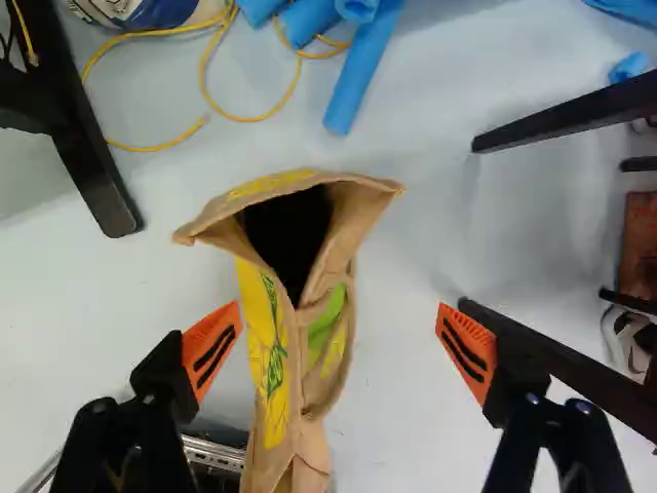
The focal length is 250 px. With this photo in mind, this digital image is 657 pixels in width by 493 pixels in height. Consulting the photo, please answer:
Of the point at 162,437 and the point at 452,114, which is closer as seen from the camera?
the point at 162,437

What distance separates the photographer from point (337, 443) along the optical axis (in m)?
0.654

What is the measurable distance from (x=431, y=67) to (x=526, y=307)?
2.087 feet

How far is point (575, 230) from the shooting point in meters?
0.632

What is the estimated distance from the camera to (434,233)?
588 mm

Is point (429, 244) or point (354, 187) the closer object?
point (354, 187)

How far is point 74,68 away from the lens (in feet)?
1.393

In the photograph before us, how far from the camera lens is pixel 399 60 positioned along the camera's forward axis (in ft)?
1.683

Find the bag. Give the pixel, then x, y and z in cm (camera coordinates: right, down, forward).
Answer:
(275, 370), at (-9.9, 18.4, 39.5)

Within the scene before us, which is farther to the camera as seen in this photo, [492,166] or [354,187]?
[492,166]

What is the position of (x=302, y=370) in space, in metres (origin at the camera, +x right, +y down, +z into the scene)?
(-0.043, 0.141, 0.304)

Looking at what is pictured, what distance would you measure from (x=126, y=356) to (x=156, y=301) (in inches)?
5.95

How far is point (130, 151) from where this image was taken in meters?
0.481

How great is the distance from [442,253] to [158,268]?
2.116ft

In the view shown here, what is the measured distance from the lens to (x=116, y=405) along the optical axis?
0.346 feet

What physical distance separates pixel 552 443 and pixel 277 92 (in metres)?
0.606

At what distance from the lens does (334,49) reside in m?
0.494

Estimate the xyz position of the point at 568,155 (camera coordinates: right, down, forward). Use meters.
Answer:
(0.572, -0.248, 0.596)
